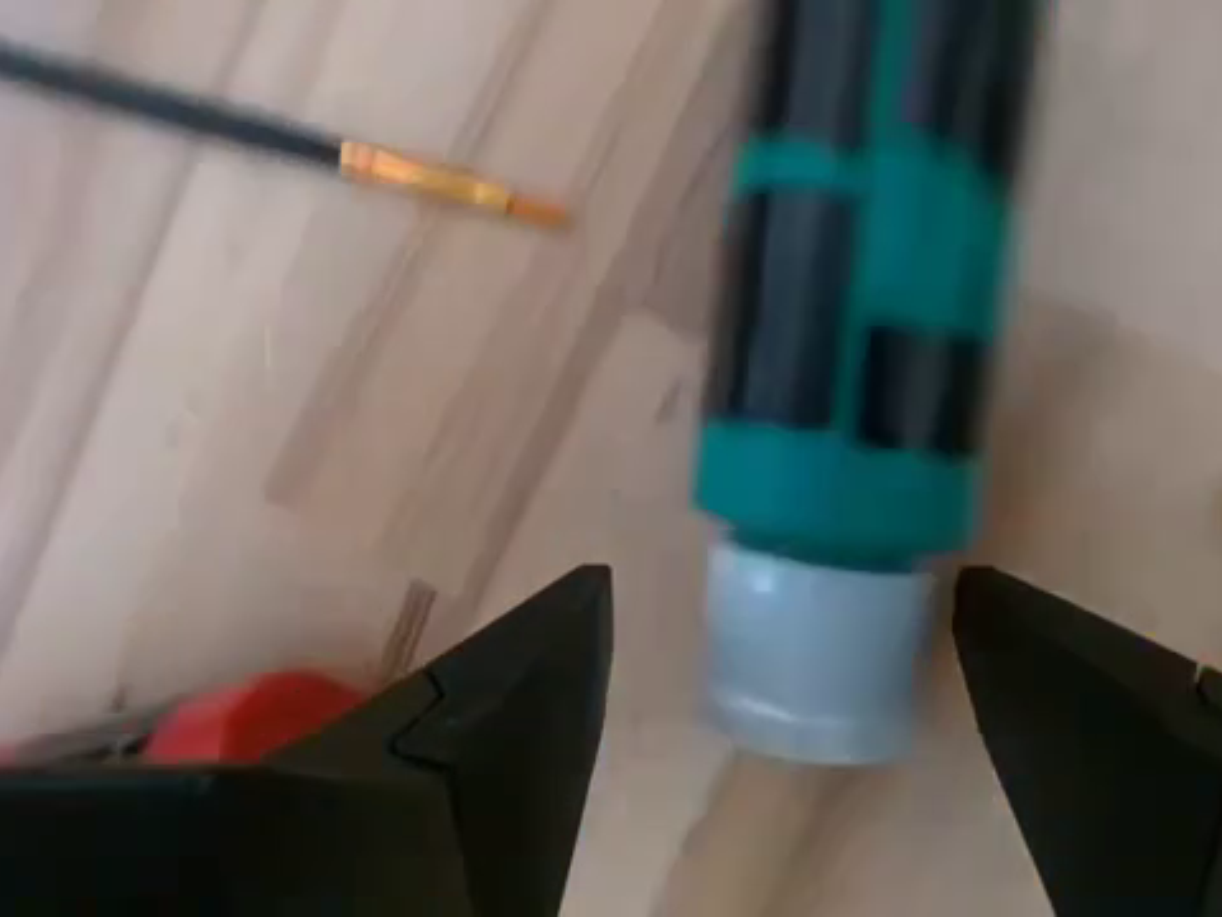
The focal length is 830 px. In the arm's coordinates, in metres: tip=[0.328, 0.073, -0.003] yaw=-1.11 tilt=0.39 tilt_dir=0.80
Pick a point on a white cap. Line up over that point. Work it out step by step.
White cap: at (818, 627)
Going straight down, the gripper lands at: (790, 609)
Offset right in the image ≈ 0.004 m
Offset up in the image ≈ 0.000 m
Image right, in the arm's axes = (cos(yaw), sin(yaw)) = (cos(-1.11), sin(-1.11)) = (0.445, -0.896)
Image up, in the arm's axes = (-sin(yaw), cos(yaw)) = (0.896, 0.445)
Move = offset right · image right + offset up · image up = 0.004 · (0.445, -0.896) + 0.000 · (0.896, 0.445) = (0.002, -0.004) m
New position = tip + move = (0.328, 0.073) + (0.002, -0.004) = (0.330, 0.069) m
Length of the move = √(0.002² + (-0.004)²) = 0.004 m
Lined up before the move (within 0.02 m)? 0.004 < 0.02, so yes
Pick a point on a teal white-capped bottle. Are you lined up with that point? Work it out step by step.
Teal white-capped bottle: at (841, 462)
Going straight down, the gripper lands at: (790, 609)
Offset right in the image ≈ 0.007 m
Offset up in the image ≈ 0.019 m
Image right, in the arm's axes = (cos(yaw), sin(yaw)) = (cos(-1.11), sin(-1.11)) = (0.445, -0.896)
Image up, in the arm's axes = (-sin(yaw), cos(yaw)) = (0.896, 0.445)
Move = offset right · image right + offset up · image up = 0.007 · (0.445, -0.896) + 0.019 · (0.896, 0.445) = (0.020, 0.002) m
New position = tip + move = (0.328, 0.073) + (0.020, 0.002) = (0.348, 0.075) m
Length of the move = √(0.020² + 0.002²) = 0.02010 m
Lined up (within 0.02 m)? 0.02010 ≥ 0.02, so no
